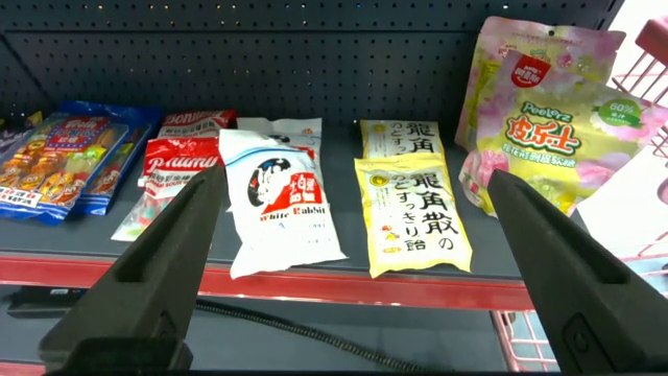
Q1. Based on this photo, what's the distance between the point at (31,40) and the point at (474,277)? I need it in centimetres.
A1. 60.5 centimetres

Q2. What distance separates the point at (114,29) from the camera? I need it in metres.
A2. 0.420 metres

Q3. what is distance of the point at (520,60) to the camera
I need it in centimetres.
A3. 33.6 centimetres

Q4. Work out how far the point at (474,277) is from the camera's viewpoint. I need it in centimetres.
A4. 34.9 centimetres

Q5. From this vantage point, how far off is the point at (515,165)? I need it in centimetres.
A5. 35.2 centimetres

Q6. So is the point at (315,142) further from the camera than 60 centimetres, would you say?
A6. No

